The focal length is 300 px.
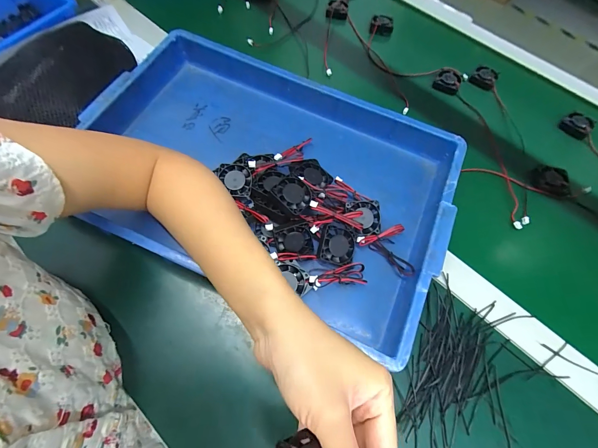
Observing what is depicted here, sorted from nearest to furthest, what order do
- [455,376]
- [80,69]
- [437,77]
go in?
[455,376] < [80,69] < [437,77]

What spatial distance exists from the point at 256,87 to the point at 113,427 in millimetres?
419

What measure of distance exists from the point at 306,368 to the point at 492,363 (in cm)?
24.4

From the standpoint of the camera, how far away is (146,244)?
0.295m

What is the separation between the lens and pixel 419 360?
0.996 ft

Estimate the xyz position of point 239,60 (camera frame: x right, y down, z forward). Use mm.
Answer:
(-82, -225, 411)

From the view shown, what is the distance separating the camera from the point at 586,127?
1.511ft

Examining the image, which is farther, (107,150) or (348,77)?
(348,77)

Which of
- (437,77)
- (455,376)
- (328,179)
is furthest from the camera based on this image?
(437,77)

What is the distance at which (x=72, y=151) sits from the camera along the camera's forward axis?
24.4 cm

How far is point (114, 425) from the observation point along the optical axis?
0.235 m

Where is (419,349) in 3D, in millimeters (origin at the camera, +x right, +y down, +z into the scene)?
(124, 129, 308)

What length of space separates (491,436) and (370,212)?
0.242m

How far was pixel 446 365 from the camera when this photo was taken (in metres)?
0.301

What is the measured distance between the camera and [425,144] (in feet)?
1.295

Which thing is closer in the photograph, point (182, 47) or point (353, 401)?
point (353, 401)

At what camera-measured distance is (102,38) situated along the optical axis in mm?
437

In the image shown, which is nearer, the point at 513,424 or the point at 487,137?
the point at 513,424

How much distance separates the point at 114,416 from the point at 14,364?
9.7cm

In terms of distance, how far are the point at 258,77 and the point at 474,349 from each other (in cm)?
42.5

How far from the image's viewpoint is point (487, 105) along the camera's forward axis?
1.633 feet

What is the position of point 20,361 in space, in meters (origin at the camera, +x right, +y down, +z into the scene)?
(-0.163, 0.081, 0.176)

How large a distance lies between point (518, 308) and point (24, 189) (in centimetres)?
45.2
